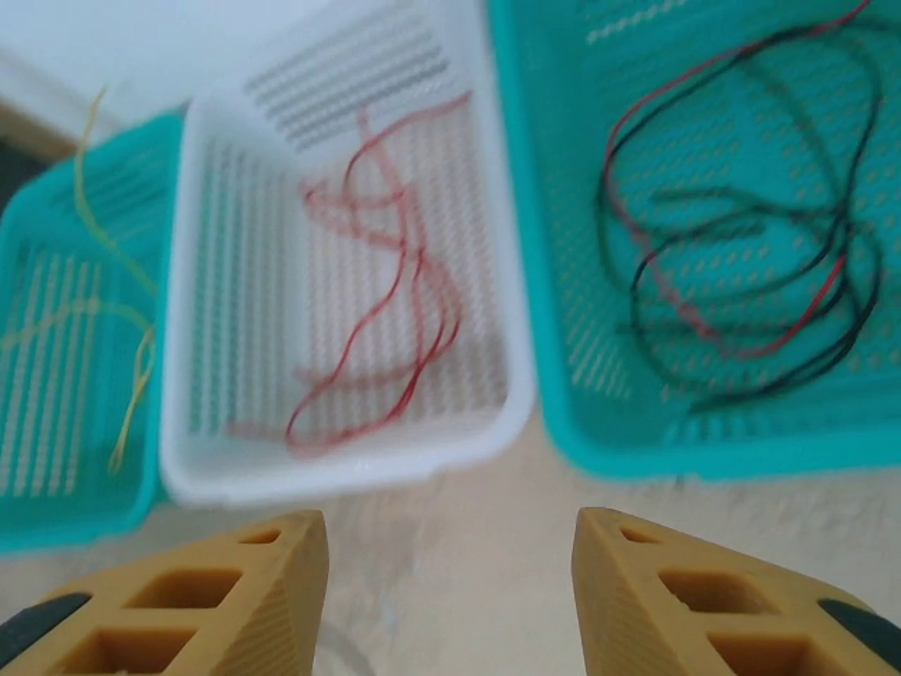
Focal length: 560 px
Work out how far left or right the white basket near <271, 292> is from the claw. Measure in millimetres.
Left: 155 millimetres.
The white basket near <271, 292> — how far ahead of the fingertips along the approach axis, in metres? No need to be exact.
0.37 metres.
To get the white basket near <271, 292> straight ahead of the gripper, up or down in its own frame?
Down.
